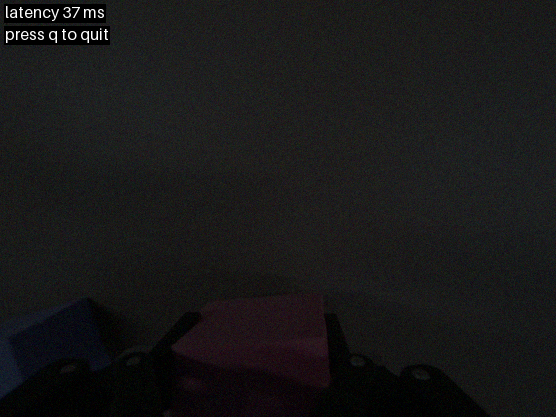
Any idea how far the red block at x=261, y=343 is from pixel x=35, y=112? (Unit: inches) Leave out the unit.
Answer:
8.2
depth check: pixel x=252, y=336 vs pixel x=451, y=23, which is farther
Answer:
pixel x=451, y=23
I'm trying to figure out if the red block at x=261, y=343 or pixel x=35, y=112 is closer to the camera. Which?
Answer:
red block at x=261, y=343
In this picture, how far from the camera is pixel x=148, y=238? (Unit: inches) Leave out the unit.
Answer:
8.3
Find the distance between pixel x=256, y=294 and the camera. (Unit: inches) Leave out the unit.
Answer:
8.1
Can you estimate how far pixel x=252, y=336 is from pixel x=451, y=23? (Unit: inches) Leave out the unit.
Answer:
7.4
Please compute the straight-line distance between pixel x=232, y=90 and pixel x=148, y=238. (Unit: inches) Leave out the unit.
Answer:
4.1
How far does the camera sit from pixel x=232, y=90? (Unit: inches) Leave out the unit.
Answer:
7.7
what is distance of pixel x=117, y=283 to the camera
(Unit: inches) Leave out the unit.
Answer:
8.5
